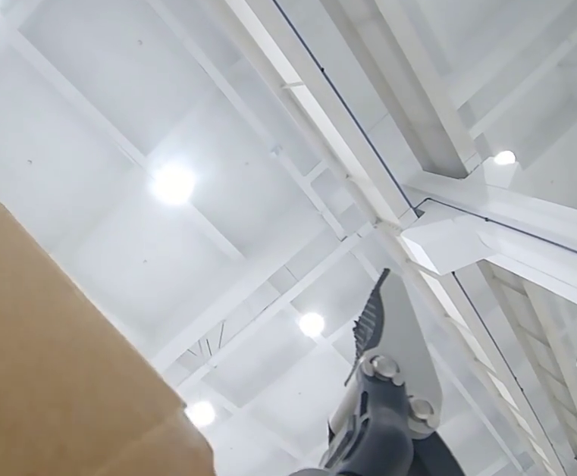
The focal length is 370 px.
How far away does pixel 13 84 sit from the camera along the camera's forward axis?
16.848 ft

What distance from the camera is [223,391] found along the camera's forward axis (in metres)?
7.265

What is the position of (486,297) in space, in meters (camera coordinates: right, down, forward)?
(3.361, 1.036, 6.948)

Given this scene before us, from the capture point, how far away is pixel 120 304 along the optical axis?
21.483 ft

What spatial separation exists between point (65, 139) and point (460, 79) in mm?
6499

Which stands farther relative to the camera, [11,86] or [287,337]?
[287,337]

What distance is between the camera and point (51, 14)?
5065mm

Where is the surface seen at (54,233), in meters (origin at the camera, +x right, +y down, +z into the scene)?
(-4.211, -0.112, 5.901)

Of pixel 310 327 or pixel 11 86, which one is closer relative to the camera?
pixel 11 86

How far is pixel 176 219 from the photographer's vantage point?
6412 millimetres

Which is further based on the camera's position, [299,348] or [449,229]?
[299,348]

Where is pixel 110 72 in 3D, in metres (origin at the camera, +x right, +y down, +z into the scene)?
(-2.832, -2.717, 5.521)

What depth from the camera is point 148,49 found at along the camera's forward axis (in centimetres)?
559.0

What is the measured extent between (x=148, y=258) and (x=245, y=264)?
1.842 m

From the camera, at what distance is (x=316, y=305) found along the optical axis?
7.218 m

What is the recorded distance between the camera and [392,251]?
686.1cm

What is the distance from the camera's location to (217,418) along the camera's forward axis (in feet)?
24.236

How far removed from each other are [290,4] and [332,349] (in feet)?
19.626

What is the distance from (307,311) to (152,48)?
5.360 metres

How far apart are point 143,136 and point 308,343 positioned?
5007mm

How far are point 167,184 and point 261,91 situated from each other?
87.12 inches
